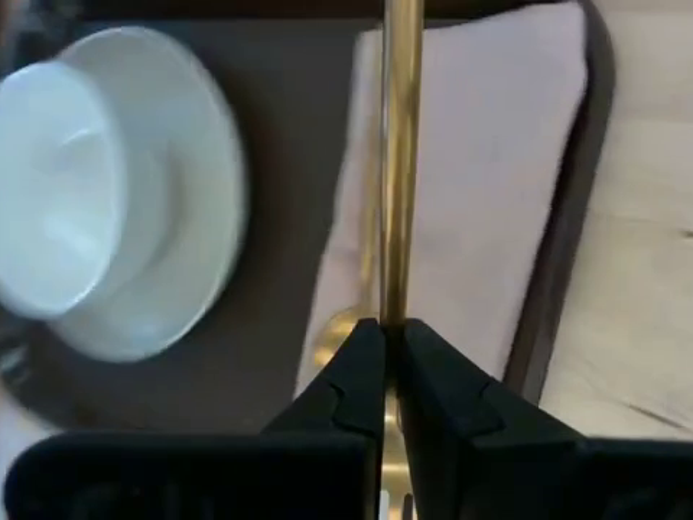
is the spot at pixel x=521, y=234 behind the spot at pixel x=194, y=311 depth-wise
Answer:
No
From where the camera sits, does the spot at pixel x=57, y=36 lie nearer than the spot at pixel x=451, y=162?
Answer:
No
closer to camera: the napkin at x=488, y=189 or the spot at pixel x=210, y=298?
Answer:
The napkin at x=488, y=189
How much more remote from the camera is the spot at pixel x=342, y=127 than the spot at pixel x=601, y=347, in millimetres?
Answer:
49 mm
What is the Euclidean distance between the napkin at x=488, y=189 and the spot at pixel x=210, y=298, in millimetres?
Answer:
178 mm
